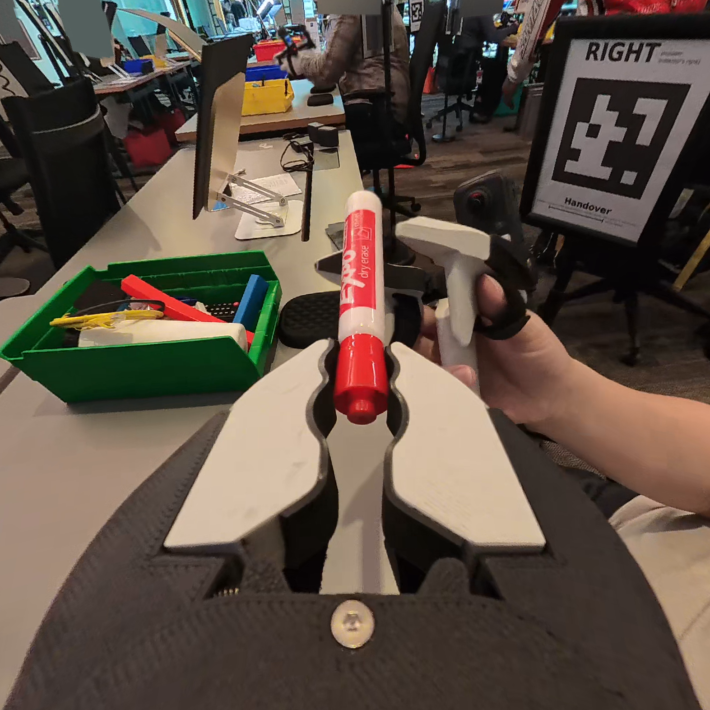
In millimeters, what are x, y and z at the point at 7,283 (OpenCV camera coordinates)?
(-915, -183, 994)

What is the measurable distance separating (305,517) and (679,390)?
1711 mm

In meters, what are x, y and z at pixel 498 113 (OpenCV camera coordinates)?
(1.695, -2.800, 4.352)

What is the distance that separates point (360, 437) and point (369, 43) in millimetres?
1749

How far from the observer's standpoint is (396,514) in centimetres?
6.9

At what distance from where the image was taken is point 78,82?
1.078 meters

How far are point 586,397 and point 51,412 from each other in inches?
24.65

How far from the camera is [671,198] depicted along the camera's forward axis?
21.92 inches

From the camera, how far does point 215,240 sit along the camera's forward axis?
3.094 feet

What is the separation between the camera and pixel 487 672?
0.043 metres

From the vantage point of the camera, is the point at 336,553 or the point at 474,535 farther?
the point at 336,553

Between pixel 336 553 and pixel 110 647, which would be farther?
pixel 336 553

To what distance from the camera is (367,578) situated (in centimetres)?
30.7

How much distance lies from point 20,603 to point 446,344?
16.96 inches

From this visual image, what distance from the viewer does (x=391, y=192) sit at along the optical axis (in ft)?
6.346

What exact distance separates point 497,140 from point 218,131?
3751 mm

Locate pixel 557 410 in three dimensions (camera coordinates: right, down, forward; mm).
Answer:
(150, 42, 263)

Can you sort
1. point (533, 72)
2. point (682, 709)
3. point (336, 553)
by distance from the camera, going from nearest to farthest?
1. point (682, 709)
2. point (336, 553)
3. point (533, 72)

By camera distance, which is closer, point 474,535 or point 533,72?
point 474,535

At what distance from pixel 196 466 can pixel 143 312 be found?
46.6 cm

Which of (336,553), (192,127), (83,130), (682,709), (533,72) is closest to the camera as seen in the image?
(682,709)

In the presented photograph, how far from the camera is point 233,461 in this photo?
0.256 feet

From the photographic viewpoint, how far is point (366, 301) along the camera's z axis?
13.6 cm
